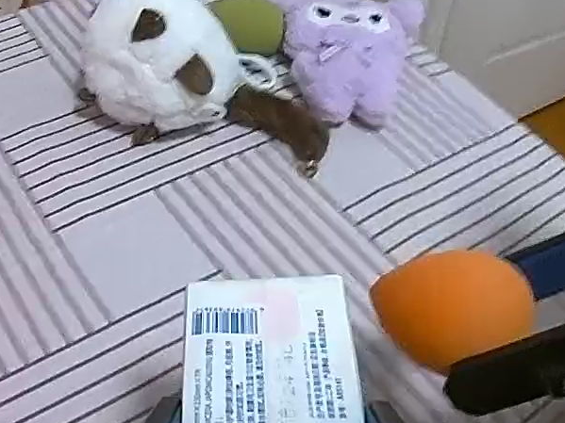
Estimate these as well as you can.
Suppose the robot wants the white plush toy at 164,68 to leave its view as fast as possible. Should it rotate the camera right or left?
Right.
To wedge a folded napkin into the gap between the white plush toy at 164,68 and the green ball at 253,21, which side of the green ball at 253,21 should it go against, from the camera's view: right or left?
Left.
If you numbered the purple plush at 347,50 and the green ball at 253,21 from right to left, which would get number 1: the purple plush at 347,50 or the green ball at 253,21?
The purple plush.
